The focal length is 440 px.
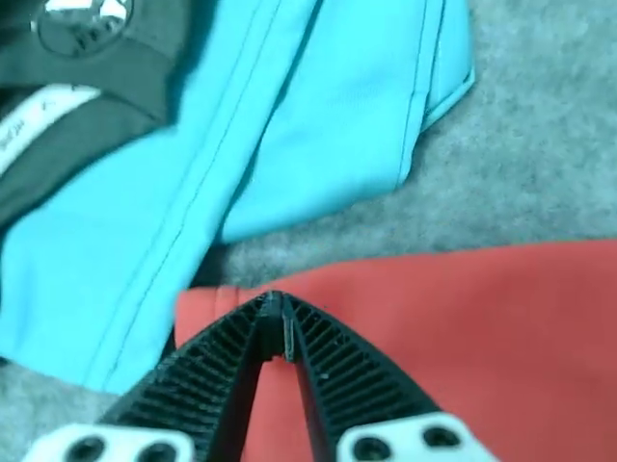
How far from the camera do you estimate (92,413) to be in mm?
156

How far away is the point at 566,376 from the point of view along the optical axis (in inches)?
5.68

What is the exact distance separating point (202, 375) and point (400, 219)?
91 mm

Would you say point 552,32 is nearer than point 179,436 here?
No

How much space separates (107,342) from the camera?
140mm

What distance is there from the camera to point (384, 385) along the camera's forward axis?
8.9 centimetres

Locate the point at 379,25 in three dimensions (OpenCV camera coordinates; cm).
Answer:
(2.6, -6.5, 14.2)

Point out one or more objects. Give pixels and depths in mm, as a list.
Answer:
- crumpled turquoise shirt [290, 115]: 145 mm

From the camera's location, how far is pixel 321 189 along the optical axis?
0.457 ft

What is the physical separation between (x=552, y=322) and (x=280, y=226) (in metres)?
0.10

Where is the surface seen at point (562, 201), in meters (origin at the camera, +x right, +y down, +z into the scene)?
(0.092, -0.009, 0.155)

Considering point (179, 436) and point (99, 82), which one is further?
point (99, 82)

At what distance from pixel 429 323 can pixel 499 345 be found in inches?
1.02

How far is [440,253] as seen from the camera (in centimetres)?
14.9

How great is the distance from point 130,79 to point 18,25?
40mm

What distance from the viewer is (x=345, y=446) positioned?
0.07 meters

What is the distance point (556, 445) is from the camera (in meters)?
0.14

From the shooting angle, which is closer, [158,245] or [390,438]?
[390,438]
